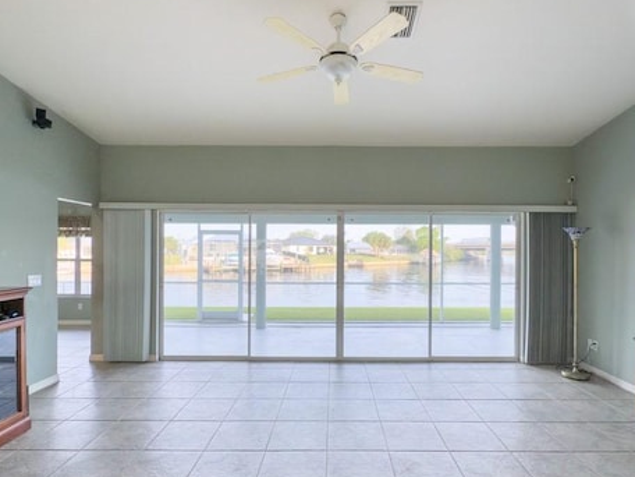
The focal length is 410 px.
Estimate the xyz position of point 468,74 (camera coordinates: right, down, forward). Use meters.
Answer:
(1.46, -1.57, 3.93)

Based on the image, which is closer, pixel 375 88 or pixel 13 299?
pixel 13 299

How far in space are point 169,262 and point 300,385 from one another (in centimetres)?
261

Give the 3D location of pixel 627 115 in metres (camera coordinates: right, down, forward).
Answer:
(3.45, -1.37, 4.44)

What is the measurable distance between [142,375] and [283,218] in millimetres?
2653

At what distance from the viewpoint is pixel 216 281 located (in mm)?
5993

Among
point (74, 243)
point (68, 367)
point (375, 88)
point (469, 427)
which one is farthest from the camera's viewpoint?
point (74, 243)

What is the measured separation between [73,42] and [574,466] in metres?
5.14

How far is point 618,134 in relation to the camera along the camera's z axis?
15.0ft

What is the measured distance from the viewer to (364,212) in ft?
18.4

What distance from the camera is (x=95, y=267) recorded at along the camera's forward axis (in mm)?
5687

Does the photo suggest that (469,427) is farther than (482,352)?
No

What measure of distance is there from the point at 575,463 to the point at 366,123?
391 cm

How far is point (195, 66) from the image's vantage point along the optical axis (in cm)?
393

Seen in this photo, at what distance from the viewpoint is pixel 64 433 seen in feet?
11.4

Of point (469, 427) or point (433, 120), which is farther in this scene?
point (433, 120)

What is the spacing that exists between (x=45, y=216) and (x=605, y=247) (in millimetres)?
6501

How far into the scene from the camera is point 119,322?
18.4ft

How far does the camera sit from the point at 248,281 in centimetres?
586

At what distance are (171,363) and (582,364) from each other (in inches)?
215

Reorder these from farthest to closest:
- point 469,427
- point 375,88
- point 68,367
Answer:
point 68,367 → point 375,88 → point 469,427

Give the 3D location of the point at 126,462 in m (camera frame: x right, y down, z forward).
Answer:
(-1.38, 1.62, 2.98)

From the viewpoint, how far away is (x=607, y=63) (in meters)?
3.64
